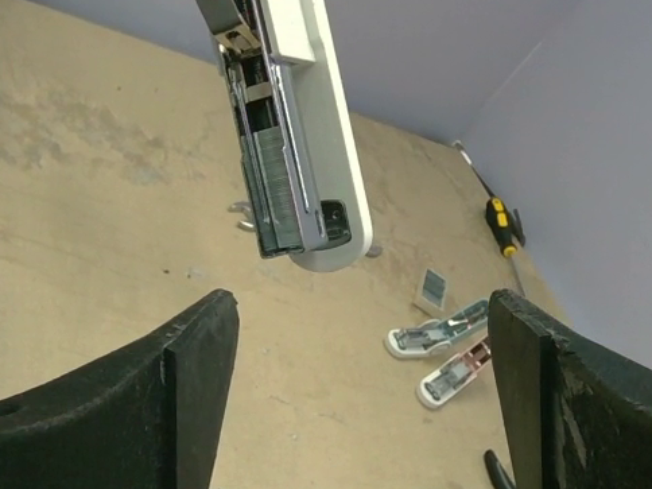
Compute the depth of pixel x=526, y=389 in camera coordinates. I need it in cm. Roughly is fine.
Approximately 11 centimeters.
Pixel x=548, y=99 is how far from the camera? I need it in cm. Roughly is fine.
Approximately 87 centimeters.
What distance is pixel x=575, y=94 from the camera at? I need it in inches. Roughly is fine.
Approximately 33 inches.
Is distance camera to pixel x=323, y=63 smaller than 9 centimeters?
Nope.
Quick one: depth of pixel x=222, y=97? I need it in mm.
Approximately 680 millimeters.
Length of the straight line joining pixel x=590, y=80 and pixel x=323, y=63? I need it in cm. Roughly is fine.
Approximately 77 centimeters.
